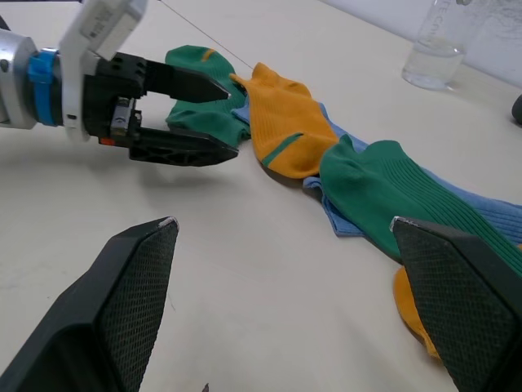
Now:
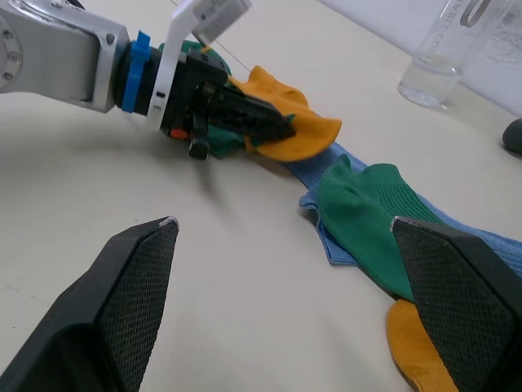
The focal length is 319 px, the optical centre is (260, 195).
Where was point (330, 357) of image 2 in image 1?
[339, 317]
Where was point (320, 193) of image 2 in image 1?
[323, 169]
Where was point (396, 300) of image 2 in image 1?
[403, 265]
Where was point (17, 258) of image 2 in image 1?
[48, 240]
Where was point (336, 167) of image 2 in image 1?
[337, 146]
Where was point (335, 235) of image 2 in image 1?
[340, 208]
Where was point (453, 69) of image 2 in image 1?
[456, 50]
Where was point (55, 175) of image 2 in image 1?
[78, 170]
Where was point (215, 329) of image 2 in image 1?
[228, 295]
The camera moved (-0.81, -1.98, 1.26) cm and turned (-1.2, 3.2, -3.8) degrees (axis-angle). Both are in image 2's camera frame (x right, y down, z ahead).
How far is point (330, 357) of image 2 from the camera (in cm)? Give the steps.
Same point in image 1: (339, 317)
Lens distortion: small
With the camera's turn undone = (339, 317) rotated by (1.2, -3.2, 3.8) degrees = (312, 312)
Parallax in y = 312 − 357 = -45 px
Pixels from centre = 312 − 195 = 117 px
Depth = (focal length × move down − pixels from centre × move ahead) / parallax = (319 × (-1.98) − 117 × 1.26) / (-45) = (-631.62 − 147.42) / (-45) = -779.04 / (-45) = 17.3 cm
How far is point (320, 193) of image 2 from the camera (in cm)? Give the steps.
Same point in image 1: (323, 169)
Lens distortion: small
With the camera's turn undone = (323, 169) rotated by (1.2, -3.2, 3.8) degrees = (307, 166)
Parallax in y = 166 − 193 = -27 px
Pixels from centre = 166 − 195 = -29 px
Depth = (focal length × move down − pixels from centre × move ahead) / parallax = (319 × (-1.98) − (-29) × 1.26) / (-27) = (-631.62 − (-36.54)) / (-27) = -595.08 / (-27) = 22.0 cm
